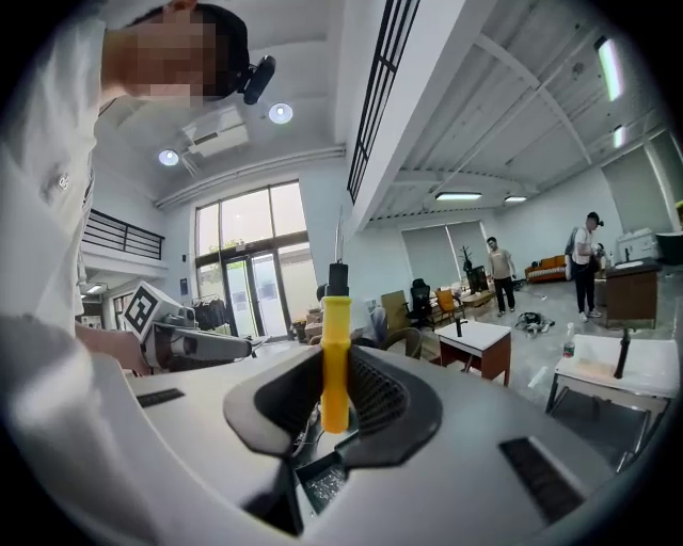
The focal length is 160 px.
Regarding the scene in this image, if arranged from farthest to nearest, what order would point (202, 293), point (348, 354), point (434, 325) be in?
point (202, 293) > point (434, 325) > point (348, 354)

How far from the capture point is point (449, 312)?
10.767 feet

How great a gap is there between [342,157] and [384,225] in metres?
2.475

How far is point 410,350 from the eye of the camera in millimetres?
1158

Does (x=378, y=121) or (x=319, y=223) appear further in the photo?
(x=319, y=223)

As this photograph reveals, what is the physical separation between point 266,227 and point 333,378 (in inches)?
191.83

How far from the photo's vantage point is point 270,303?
418.0 centimetres

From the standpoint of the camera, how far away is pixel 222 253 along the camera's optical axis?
163.85 inches

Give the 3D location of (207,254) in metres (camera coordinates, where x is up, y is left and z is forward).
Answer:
(0.455, 4.004, 4.127)

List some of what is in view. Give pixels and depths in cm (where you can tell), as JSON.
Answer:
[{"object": "yellow handle", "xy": [336, 362], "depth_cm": 9.4}, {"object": "drawer", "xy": [321, 485]}]

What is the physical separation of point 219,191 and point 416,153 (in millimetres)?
5237

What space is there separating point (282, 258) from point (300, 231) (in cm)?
89.4

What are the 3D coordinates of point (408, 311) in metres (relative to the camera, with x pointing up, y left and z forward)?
(-1.094, -1.775, 3.867)

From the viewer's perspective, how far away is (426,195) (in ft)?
10.059

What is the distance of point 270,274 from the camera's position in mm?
4269

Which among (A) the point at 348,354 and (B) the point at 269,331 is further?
(B) the point at 269,331

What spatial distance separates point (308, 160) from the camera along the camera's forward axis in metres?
4.145

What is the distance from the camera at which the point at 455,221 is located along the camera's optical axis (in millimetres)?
4280
